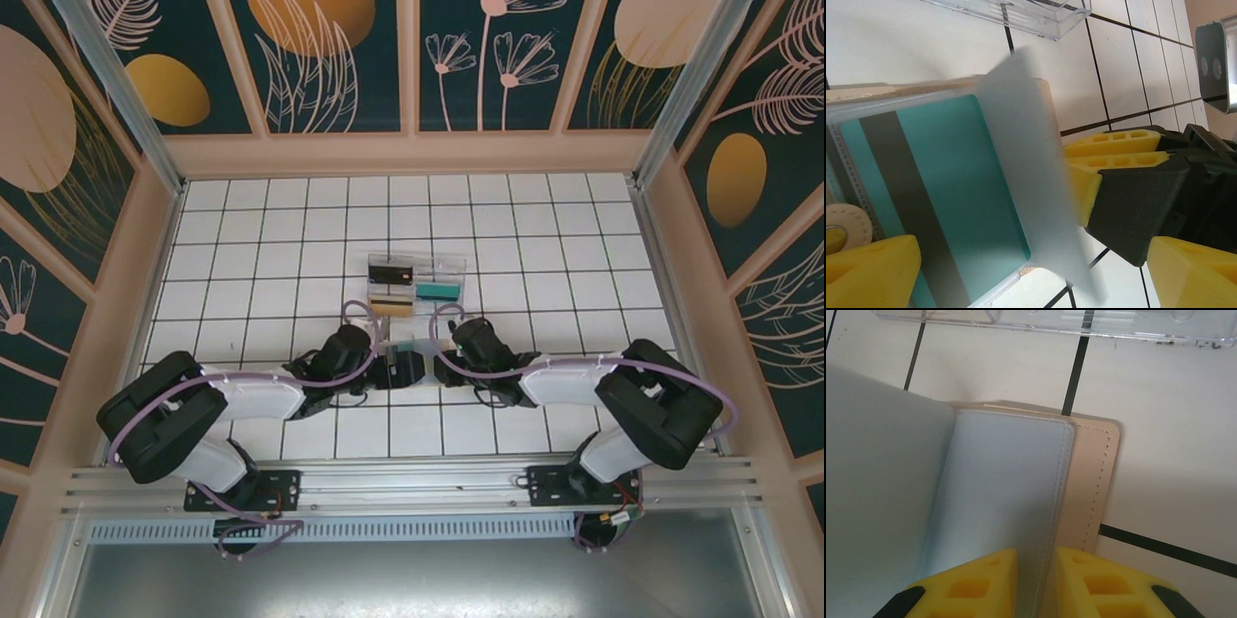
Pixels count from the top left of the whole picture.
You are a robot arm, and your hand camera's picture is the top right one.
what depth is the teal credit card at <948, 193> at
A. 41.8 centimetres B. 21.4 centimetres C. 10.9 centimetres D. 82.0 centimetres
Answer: C. 10.9 centimetres
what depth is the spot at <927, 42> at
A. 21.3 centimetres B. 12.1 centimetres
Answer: B. 12.1 centimetres
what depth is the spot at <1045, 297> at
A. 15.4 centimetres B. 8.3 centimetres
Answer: A. 15.4 centimetres
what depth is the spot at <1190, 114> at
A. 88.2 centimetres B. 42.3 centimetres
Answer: B. 42.3 centimetres
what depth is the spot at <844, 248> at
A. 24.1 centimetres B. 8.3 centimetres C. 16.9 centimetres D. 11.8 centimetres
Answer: B. 8.3 centimetres
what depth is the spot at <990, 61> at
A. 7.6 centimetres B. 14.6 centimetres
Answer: B. 14.6 centimetres
